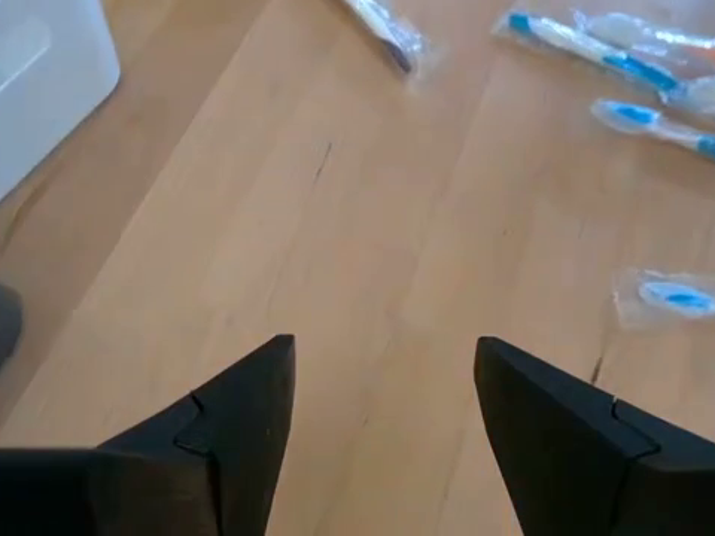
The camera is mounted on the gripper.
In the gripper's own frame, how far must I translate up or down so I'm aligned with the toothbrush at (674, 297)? Down: 0.040 m.
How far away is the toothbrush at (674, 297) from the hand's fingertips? 0.213 m.
